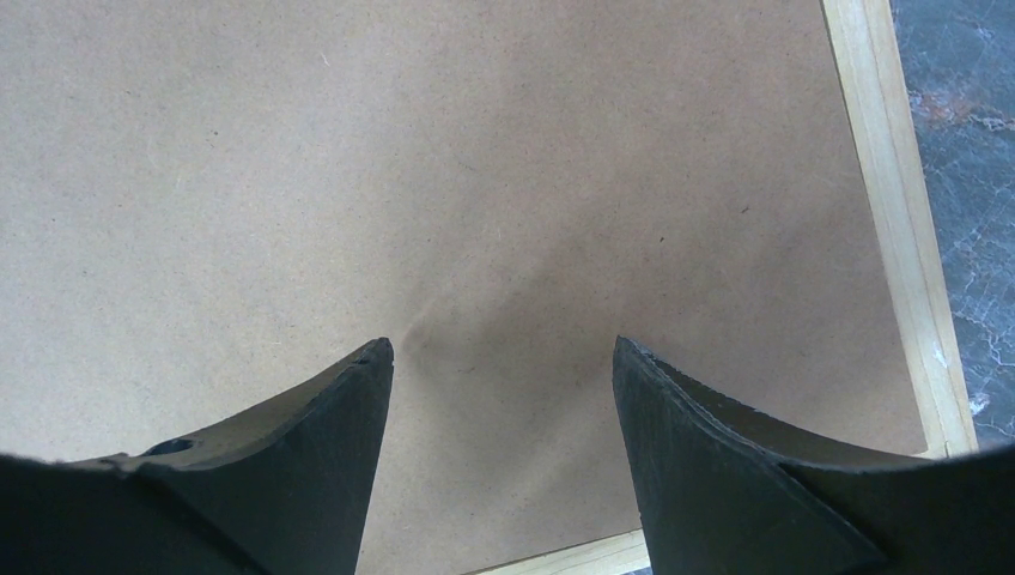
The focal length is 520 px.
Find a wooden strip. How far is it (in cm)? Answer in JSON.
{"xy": [861, 30], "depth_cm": 13.9}
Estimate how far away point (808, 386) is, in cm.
15.9
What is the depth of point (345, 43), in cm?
14.7
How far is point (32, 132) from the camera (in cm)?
15.8
